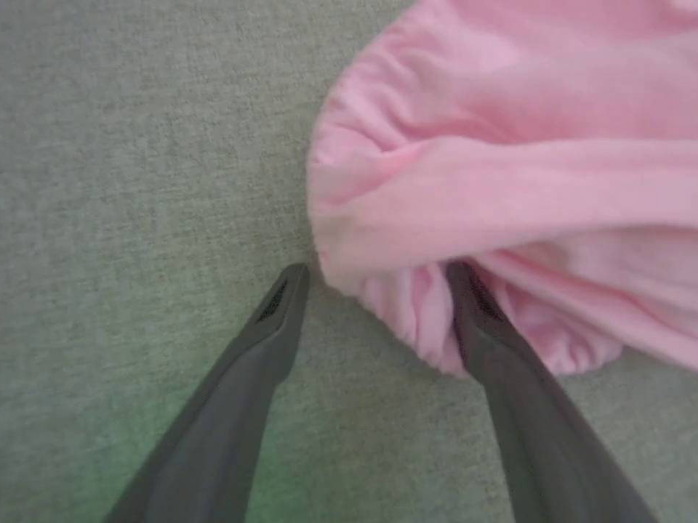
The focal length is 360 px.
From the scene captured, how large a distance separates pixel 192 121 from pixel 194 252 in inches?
1.53

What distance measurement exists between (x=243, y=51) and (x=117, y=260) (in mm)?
72

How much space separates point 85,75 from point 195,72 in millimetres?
31

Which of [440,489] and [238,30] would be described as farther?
[238,30]

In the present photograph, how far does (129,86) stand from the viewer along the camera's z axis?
0.103m

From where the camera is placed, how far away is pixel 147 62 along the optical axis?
0.344 ft

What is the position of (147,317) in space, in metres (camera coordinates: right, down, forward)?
(-0.050, 0.014, 0.090)

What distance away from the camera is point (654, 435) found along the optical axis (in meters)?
0.101

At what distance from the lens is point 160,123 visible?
0.101 metres

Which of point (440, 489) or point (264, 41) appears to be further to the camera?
point (264, 41)

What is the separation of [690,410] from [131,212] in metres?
0.169

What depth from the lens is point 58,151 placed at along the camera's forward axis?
9.7cm

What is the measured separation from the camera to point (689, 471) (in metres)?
0.100

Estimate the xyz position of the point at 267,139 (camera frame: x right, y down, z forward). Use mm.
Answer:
(-24, -36, 104)

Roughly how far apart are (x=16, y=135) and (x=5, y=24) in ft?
0.129

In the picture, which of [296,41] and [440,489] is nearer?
[440,489]

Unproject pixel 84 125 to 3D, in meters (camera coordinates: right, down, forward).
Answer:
(-0.074, -0.038, 0.099)

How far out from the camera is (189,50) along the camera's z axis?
4.21 inches

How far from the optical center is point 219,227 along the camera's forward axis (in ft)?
0.317

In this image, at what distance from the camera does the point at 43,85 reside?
100 mm

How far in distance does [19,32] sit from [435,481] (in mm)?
173
